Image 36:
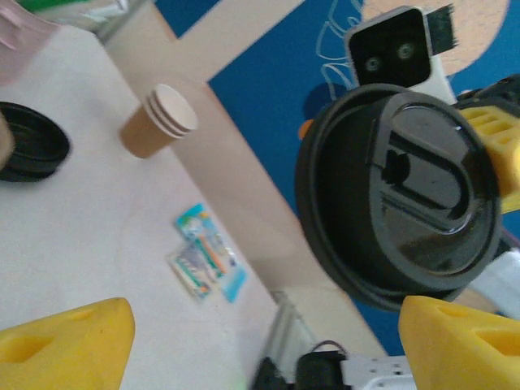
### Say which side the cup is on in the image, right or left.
Left.

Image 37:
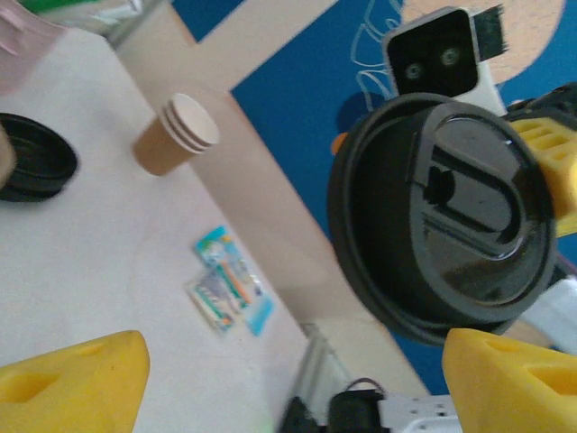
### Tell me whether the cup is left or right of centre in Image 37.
Left.

